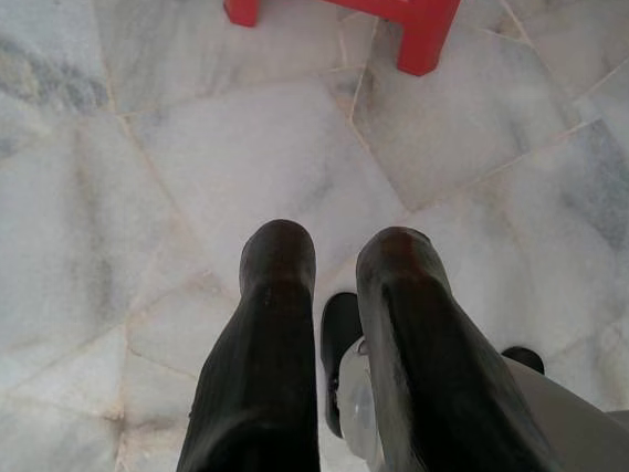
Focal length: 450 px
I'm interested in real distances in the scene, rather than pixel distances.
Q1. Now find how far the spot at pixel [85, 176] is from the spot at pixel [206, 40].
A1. Around 0.276 m, point to point.

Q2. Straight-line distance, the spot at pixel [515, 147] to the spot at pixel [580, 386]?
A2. Roughly 0.354 m.

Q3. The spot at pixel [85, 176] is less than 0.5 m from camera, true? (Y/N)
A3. N.

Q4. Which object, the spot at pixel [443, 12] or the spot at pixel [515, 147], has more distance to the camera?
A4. It would be the spot at pixel [515, 147].

